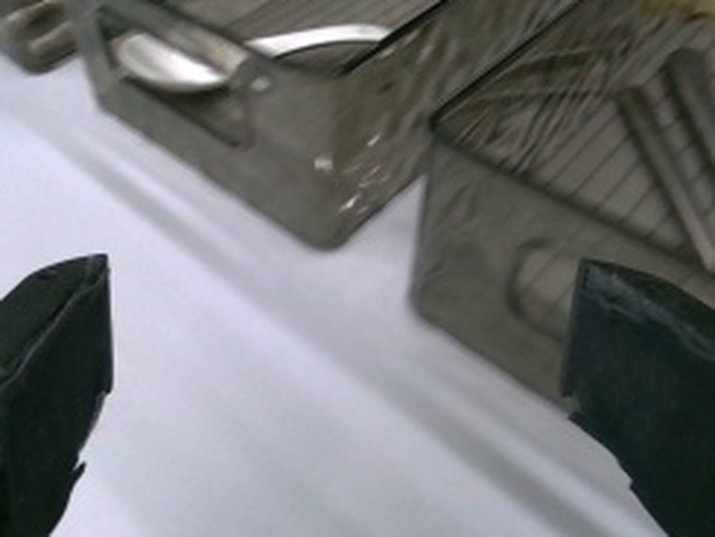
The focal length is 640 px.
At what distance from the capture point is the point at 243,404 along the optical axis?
190mm

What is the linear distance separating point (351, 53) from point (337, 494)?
217 millimetres

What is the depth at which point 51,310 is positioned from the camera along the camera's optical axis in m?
0.073

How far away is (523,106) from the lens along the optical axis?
217mm

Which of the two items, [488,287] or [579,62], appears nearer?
[488,287]

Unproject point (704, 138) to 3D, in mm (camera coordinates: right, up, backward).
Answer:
(142, 54, -279)

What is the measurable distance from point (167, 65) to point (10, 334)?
0.190 m

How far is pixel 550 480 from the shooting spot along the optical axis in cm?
17.9

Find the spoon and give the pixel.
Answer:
(173,65)

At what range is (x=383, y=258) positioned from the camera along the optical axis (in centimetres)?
23.1

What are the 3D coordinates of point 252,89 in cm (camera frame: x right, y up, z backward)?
(-3.3, 5.6, -19.5)

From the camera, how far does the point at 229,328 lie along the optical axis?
0.207m

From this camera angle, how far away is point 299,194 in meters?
0.218

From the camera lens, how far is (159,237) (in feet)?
0.762

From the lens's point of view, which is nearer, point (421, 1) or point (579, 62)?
point (579, 62)

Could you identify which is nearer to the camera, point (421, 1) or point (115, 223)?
point (115, 223)

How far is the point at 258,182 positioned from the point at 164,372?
0.077 meters

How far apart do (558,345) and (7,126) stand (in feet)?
0.826
